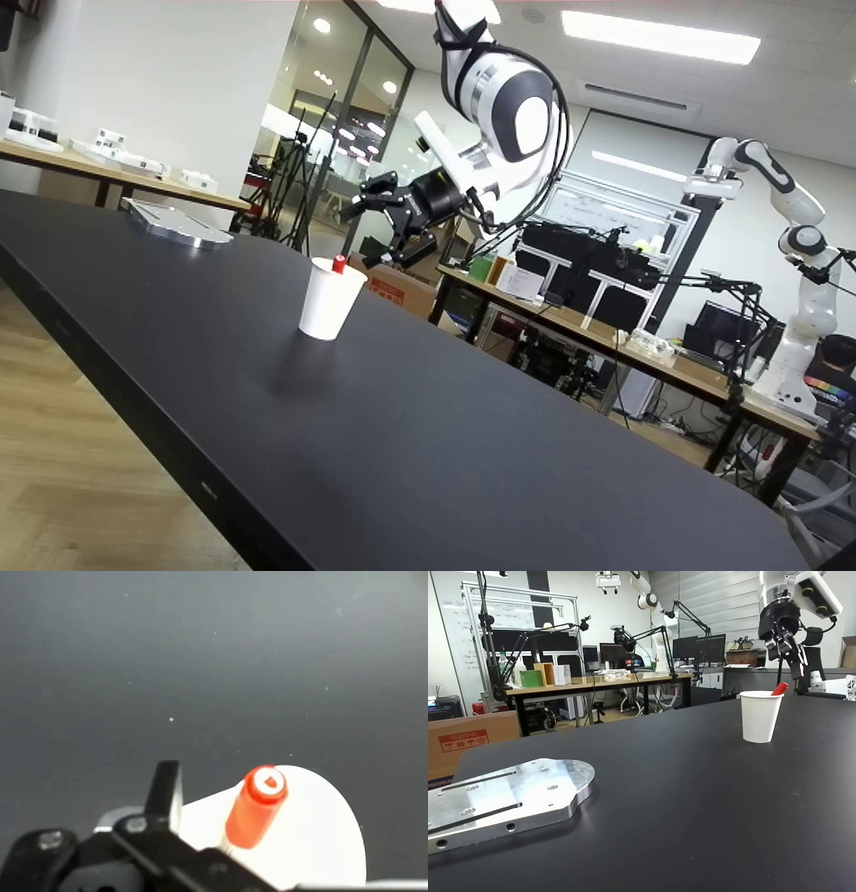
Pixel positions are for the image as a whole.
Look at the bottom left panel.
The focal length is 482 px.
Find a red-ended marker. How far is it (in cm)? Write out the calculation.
Position in the image: (253, 812)
Edges: (236, 797), (275, 817)
Size in the image = sqrt((275 - 236)**2 + (817 - 797)**2) = 44 px
Real size ~ 1.7 cm
Distance = focal length * real size / size in the image = 482 * 1.7 / 44 = 18.6 cm
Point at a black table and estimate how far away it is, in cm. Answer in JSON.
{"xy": [129, 650], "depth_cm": 31.0}
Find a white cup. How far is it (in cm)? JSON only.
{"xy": [322, 834], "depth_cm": 22.8}
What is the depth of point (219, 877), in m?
0.090
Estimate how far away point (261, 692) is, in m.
0.359
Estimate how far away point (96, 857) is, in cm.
11.2
